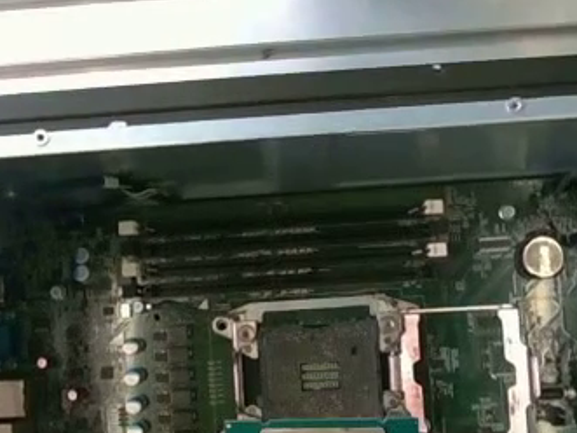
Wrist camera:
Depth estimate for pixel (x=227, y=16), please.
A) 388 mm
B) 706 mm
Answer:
A
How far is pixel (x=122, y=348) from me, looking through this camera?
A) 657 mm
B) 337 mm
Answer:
B
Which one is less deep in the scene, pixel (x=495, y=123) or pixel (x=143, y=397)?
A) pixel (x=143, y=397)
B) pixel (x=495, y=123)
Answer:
B
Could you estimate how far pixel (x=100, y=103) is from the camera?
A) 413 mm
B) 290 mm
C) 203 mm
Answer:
C
